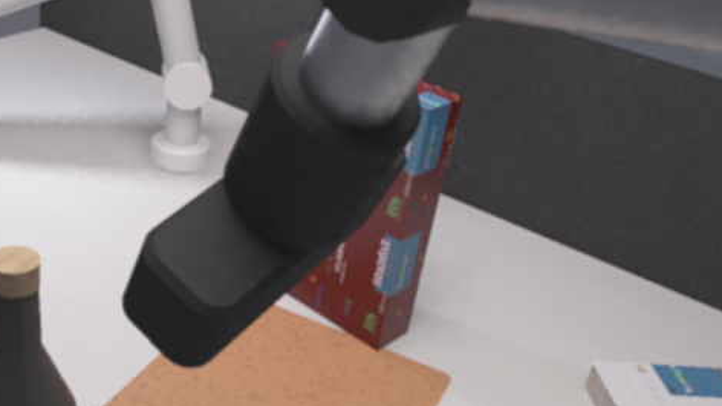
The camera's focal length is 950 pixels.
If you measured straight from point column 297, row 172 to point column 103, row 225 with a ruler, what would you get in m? 0.838 meters.
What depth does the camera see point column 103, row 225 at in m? 1.147 meters.
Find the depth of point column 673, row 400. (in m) 0.978 meters.
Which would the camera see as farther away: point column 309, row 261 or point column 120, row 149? Point column 120, row 149.
